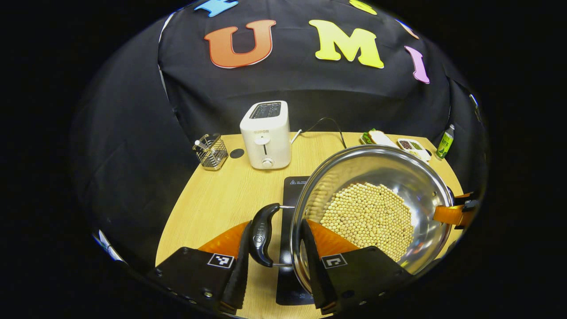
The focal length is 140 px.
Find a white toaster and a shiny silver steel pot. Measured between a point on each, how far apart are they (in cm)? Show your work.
White toaster: at (264, 123), depth ≈ 31.5 cm
Shiny silver steel pot: at (377, 164), depth ≈ 20.0 cm
Gap in the image plane ≈ 22.7 cm
Depth gap = 31.5 − 20.0 = 11.5 cm
Straight-line distance = √(gap in the image plane² + depth gap²) = √(22.7² + 11.5²) = 25.4 cm
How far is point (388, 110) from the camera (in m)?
0.532
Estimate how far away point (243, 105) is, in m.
0.557
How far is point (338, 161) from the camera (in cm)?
18.2
